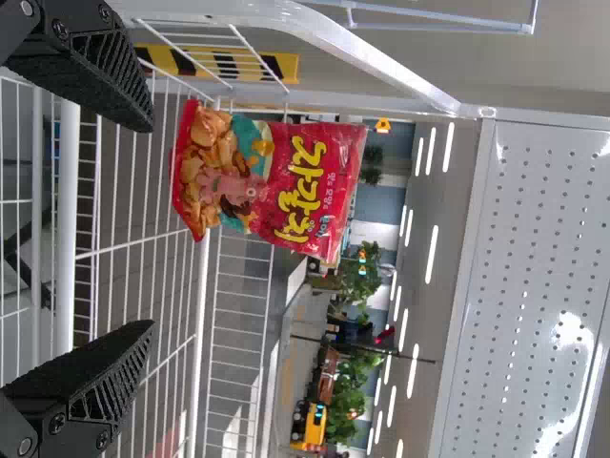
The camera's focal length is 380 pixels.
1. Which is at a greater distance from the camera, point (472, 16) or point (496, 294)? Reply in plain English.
Ranking point (472, 16) and point (496, 294) by depth, the farther comes out as point (472, 16).
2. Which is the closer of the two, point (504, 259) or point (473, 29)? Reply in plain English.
Looking at point (504, 259) and point (473, 29), what sits nearer the lens is point (504, 259).
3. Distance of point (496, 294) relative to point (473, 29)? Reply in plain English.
The segment joining point (473, 29) and point (496, 294) has a length of 106.4cm.
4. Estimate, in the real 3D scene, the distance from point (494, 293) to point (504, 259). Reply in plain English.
The distance of point (494, 293) from point (504, 259) is about 4.6cm.
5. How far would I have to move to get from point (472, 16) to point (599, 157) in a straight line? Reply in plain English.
The direct distance between point (472, 16) and point (599, 157) works out to 114.8cm.
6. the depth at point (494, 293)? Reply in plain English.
From the viewpoint of this photo, point (494, 293) is 47.1cm away.
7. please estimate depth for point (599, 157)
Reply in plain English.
Point (599, 157) lies at roughly 43.6cm from the camera.
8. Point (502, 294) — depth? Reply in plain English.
From the viewpoint of this photo, point (502, 294) is 47.0cm away.
